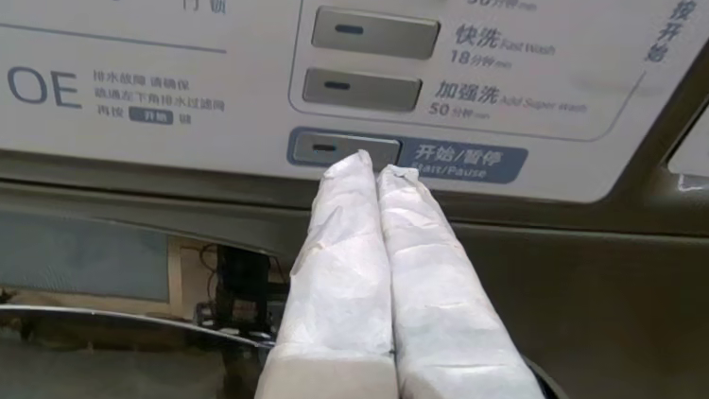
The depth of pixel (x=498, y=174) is 0.169m.
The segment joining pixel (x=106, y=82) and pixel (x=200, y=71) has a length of 0.022m.
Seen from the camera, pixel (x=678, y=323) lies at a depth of 0.247m.
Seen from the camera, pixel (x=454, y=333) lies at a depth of 0.092m.
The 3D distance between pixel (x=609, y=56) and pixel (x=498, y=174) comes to 0.041m.
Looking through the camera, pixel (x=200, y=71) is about 0.134m away.
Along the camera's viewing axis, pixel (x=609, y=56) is 0.145m out.
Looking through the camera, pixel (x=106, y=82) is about 0.136m away.
